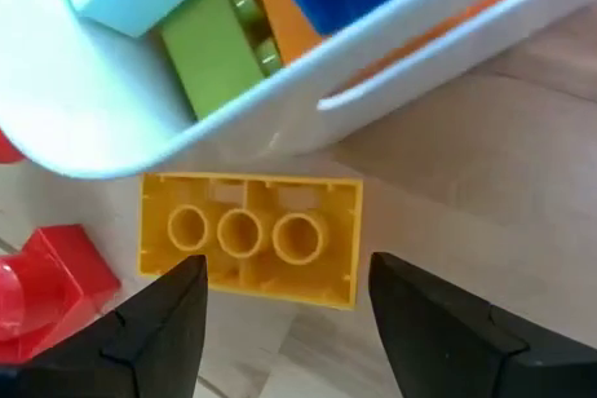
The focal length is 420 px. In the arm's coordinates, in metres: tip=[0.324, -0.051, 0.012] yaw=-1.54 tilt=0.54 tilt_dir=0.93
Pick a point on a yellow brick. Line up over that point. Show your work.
Yellow brick: at (250, 239)
Where the gripper would land: (298, 276)
Offset right in the picture ≈ -0.015 m
Offset up in the picture ≈ 0.008 m
Picture right, in the arm's axes = (cos(yaw), sin(yaw)) = (cos(-1.54), sin(-1.54)) = (0.031, -1.000)
Picture up, in the arm's axes = (-sin(yaw), cos(yaw)) = (1.000, 0.031)
Move = offset right * picture right + offset up * picture up = -0.015 * (0.031, -1.000) + 0.008 * (1.000, 0.031) = (0.008, 0.015) m
Target = tip + move = (0.324, -0.051) + (0.008, 0.015) = (0.332, -0.036) m
Distance to move = sqrt(0.008^2 + 0.015^2) = 0.017 m
Already lined up (within 0.02 m)? 0.017 < 0.02, so yes
